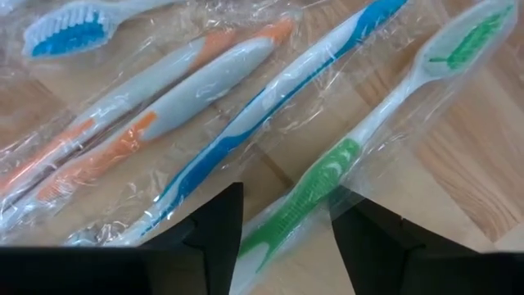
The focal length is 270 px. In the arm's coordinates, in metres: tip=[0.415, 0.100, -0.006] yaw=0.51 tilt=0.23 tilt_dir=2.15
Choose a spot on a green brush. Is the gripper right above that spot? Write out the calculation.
Green brush: at (328, 177)
Spot straight below the gripper: (288, 193)
Offset right in the image: about 0.013 m
Offset up in the image: about 0.011 m
Image right, in the arm's axes = (cos(yaw), sin(yaw)) = (cos(0.51), sin(0.51)) = (0.873, 0.488)
Image up, in the arm's axes = (-sin(yaw), cos(yaw)) = (-0.488, 0.873)
Move = offset right * image right + offset up * image up = 0.013 * (0.873, 0.488) + 0.011 * (-0.488, 0.873) = (0.006, 0.016) m
Goal = tip + move = (0.415, 0.100) + (0.006, 0.016) = (0.421, 0.116) m
Distance to move = sqrt(0.006^2 + 0.016^2) = 0.017 m
Lined up (within 0.02 m)? 0.017 < 0.02, so yes
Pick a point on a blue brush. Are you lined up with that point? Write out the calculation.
Blue brush: at (270, 111)
Spot straight below the gripper: (288, 193)
Offset right in the image: about -0.007 m
Offset up in the image: about 0.034 m
Image right, in the arm's axes = (cos(yaw), sin(yaw)) = (cos(0.51), sin(0.51)) = (0.873, 0.488)
Image up, in the arm's axes = (-sin(yaw), cos(yaw)) = (-0.488, 0.873)
Move = offset right * image right + offset up * image up = -0.007 * (0.873, 0.488) + 0.034 * (-0.488, 0.873) = (-0.023, 0.026) m
Goal = tip + move = (0.415, 0.100) + (-0.023, 0.026) = (0.392, 0.126) m
Distance to move = sqrt((-0.023)^2 + 0.026^2) = 0.035 m
Lined up (within 0.02 m)? 0.035 >= 0.02, so no
